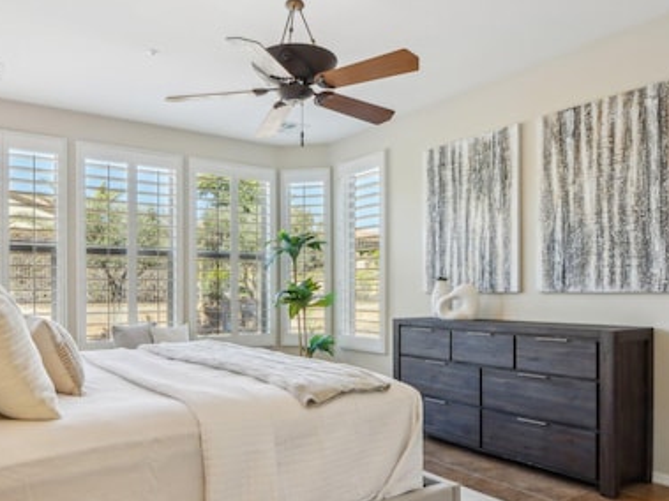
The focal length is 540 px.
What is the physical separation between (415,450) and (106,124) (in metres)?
4.20

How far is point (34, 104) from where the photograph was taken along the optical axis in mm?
4598

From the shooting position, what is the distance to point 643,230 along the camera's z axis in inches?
137

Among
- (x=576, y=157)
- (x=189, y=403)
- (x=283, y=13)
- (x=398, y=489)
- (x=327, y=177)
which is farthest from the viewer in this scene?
(x=327, y=177)

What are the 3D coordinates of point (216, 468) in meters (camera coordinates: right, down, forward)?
(-0.38, 0.69, 1.65)

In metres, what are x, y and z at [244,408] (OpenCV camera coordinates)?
(-0.31, 0.54, 1.81)

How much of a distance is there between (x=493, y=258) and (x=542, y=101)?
1182mm

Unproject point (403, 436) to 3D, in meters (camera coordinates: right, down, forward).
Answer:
(0.27, 0.76, 2.18)

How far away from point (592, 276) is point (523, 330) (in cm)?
62

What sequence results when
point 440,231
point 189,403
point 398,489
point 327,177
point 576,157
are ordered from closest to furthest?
point 189,403 → point 398,489 → point 576,157 → point 440,231 → point 327,177

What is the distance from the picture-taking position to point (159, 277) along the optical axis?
517 cm

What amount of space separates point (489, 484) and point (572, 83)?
107 inches

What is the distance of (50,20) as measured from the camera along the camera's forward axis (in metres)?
3.25

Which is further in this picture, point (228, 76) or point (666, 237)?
point (228, 76)

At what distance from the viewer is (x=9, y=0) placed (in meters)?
3.02

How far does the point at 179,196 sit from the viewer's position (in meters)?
5.34

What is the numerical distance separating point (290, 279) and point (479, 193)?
91.3 inches

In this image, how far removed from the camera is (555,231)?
156 inches

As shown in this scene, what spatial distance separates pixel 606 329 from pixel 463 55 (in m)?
2.05

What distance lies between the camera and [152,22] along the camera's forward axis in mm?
3325

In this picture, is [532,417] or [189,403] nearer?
[189,403]

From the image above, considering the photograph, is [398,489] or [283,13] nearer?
[398,489]

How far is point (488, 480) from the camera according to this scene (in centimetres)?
332
